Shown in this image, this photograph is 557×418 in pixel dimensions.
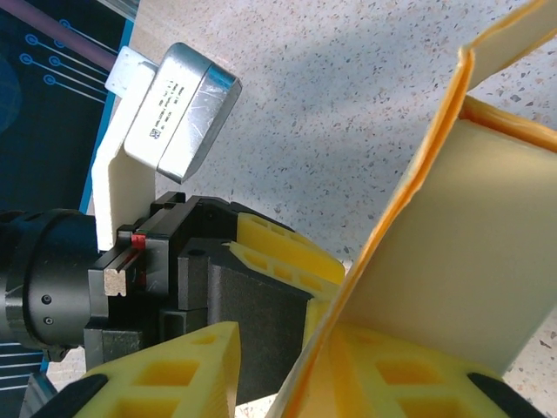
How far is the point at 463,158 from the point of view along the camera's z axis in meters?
0.074

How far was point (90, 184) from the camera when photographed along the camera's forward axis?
0.635 metres

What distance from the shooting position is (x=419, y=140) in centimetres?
20.5

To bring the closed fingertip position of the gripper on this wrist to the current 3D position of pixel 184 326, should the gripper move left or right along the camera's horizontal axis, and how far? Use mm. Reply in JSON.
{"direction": "left", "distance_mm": 35}

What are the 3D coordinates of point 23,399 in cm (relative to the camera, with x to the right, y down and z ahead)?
(-44.7, 32.5, 58.8)

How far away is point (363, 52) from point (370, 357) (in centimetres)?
23.5

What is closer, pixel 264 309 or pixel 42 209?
pixel 264 309

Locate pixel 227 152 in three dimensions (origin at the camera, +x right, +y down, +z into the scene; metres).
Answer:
(-0.052, -0.059, 0.337)

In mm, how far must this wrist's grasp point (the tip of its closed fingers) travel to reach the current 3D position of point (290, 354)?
31

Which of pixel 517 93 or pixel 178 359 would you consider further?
pixel 517 93

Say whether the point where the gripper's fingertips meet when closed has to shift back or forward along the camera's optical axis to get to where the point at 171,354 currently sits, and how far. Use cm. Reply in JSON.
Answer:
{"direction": "back", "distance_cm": 2.0}

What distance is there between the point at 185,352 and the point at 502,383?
6.2 cm

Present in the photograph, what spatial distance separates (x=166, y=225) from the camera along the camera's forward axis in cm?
13.1

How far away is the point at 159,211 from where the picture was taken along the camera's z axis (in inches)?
6.06

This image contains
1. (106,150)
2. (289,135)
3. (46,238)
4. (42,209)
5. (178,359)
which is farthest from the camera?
(42,209)

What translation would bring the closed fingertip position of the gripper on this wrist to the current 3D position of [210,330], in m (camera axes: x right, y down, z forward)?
(-0.019, -0.005, -0.008)

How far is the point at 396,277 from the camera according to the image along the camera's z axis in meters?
0.079

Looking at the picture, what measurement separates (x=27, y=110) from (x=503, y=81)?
0.704 m

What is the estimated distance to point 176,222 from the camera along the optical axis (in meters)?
0.137

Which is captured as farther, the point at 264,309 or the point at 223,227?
the point at 223,227

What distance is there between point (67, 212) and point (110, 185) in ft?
0.159

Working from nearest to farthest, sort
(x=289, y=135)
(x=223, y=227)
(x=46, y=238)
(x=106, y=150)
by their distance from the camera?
(x=106, y=150) → (x=46, y=238) → (x=223, y=227) → (x=289, y=135)

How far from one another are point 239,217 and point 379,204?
9.4 cm

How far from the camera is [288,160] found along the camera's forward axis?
0.277 meters

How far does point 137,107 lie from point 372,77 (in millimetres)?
181

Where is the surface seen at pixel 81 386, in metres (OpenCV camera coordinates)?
(-0.036, 0.032, 0.062)

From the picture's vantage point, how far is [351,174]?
0.764 feet
